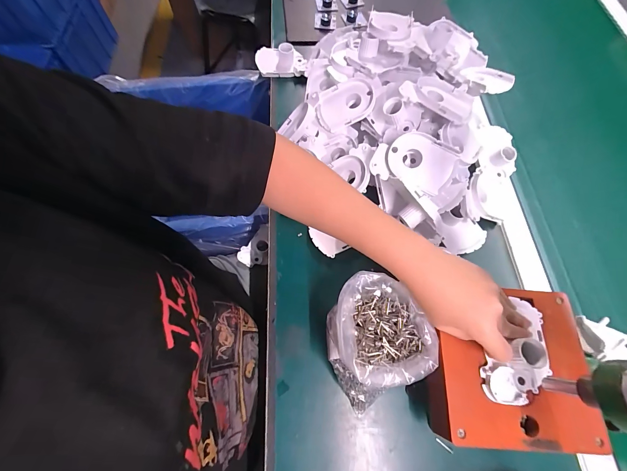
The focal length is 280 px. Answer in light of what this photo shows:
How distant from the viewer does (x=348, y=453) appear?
0.31 metres

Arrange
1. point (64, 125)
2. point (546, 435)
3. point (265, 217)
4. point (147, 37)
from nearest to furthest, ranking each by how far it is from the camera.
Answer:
1. point (64, 125)
2. point (546, 435)
3. point (265, 217)
4. point (147, 37)

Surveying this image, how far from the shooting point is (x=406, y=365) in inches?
11.09

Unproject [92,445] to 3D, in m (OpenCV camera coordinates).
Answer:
(-0.129, 0.122, 0.164)

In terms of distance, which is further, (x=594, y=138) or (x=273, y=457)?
(x=594, y=138)

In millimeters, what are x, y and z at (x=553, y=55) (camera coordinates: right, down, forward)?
(973, -726, 1141)

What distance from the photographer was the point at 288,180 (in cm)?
28.4

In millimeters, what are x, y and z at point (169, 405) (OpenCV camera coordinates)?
(-101, 119, 197)

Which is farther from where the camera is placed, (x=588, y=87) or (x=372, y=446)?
(x=588, y=87)

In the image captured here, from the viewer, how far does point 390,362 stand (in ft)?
0.92

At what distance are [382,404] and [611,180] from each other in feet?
4.99

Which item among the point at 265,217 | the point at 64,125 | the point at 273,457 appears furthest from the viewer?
the point at 265,217

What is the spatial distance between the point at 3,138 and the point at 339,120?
36.2 centimetres

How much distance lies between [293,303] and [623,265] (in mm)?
1558

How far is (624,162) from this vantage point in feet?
3.71

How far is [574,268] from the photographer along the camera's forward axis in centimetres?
132.8

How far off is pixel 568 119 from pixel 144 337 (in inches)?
67.57

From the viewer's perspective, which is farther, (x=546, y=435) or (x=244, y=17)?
(x=244, y=17)

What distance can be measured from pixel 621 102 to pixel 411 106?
1.31 m

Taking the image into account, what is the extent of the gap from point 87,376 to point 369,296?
0.795 ft

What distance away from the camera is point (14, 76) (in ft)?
0.55

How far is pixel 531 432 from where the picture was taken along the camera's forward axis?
0.880 feet

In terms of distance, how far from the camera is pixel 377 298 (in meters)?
0.31
